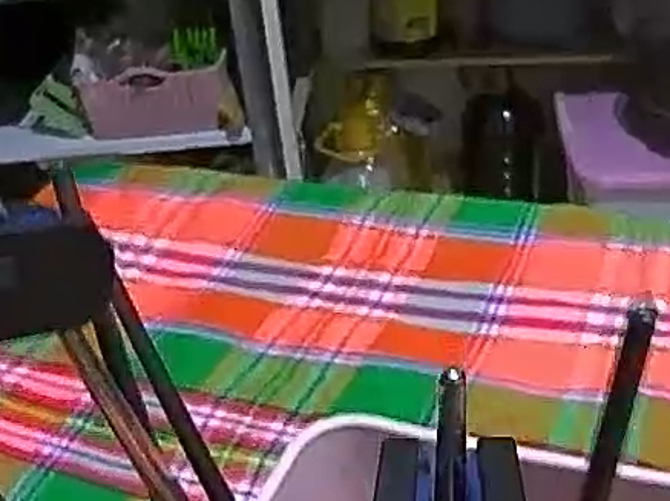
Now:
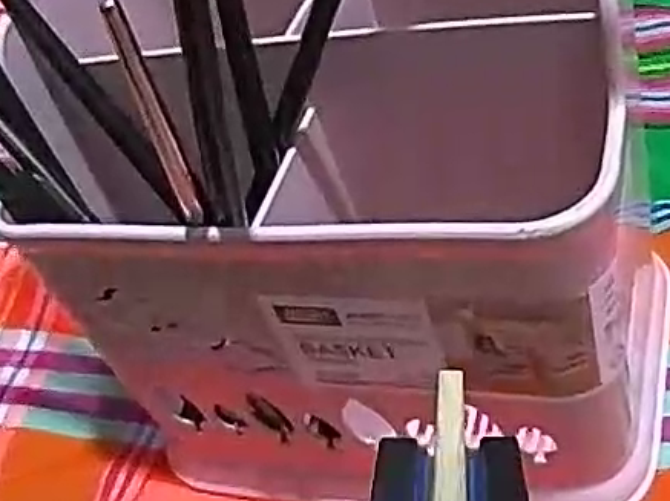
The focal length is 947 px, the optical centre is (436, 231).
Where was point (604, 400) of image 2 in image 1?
out of view
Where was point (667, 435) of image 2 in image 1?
out of view
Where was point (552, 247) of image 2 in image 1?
out of view
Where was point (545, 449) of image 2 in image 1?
out of view
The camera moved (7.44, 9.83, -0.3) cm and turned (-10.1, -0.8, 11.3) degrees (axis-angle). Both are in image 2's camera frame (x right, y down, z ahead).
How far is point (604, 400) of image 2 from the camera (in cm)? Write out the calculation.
Match in image 1: out of view, so can't triangulate
Depth ≈ 20.7 cm
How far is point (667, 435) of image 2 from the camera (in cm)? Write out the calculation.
Match in image 1: out of view, so can't triangulate
Depth ≈ 25.0 cm
